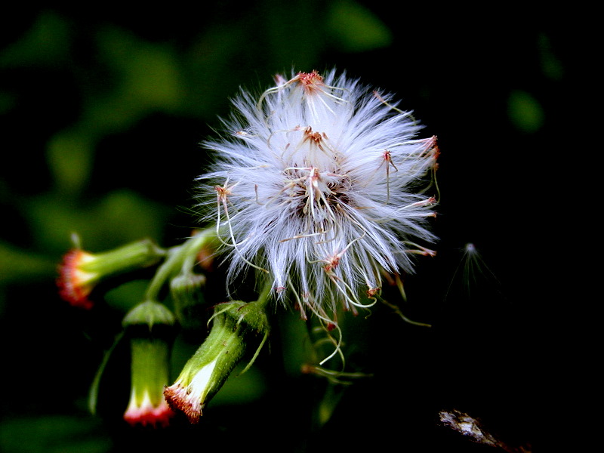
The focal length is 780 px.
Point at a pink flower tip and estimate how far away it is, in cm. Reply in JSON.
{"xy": [75, 278], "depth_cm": 9.3}
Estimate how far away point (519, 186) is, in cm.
10.5
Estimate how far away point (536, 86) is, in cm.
10.9
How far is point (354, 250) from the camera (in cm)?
7.9
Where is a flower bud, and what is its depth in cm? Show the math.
Location: (149, 364)
Endpoints: (149, 300), (149, 424)
Size in the image = 424 − 300 = 124 px
Physical size ≈ 1.4 cm
Distance from the camera = focal length × physical size / size in the image = 780 × 1.4 / 124 = 8.8 cm
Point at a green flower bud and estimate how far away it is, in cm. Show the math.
Location: (218, 355)
Endpoints: (177, 409), (257, 302)
Size in the image = √((257 − 177)² + (409 − 302)²) = 134 px
Physical size ≈ 1.3 cm
Distance from the camera = focal length × physical size / size in the image = 780 × 1.3 / 134 = 7.6 cm
